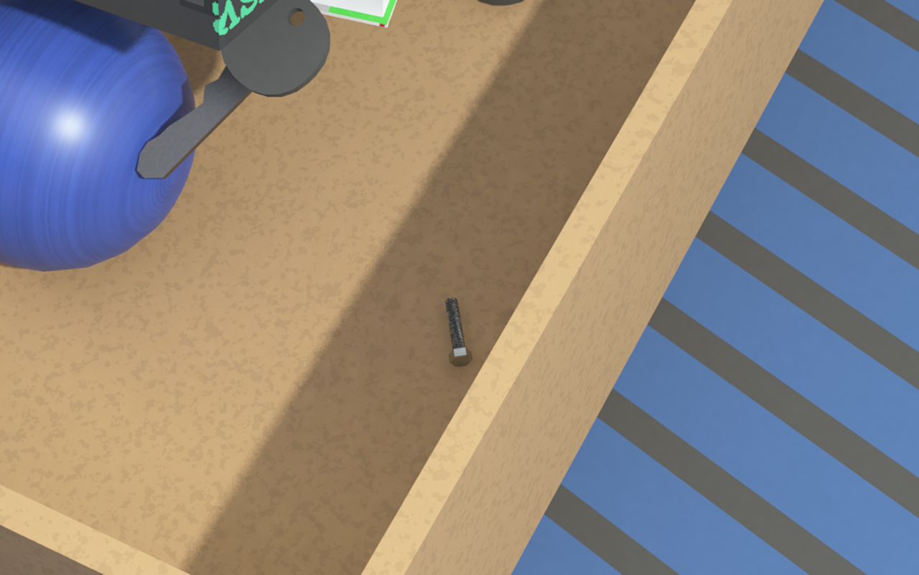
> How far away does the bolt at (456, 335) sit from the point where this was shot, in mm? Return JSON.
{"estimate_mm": 506}
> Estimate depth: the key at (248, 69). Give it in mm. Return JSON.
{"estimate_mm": 480}
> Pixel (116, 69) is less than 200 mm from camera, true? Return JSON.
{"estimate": false}
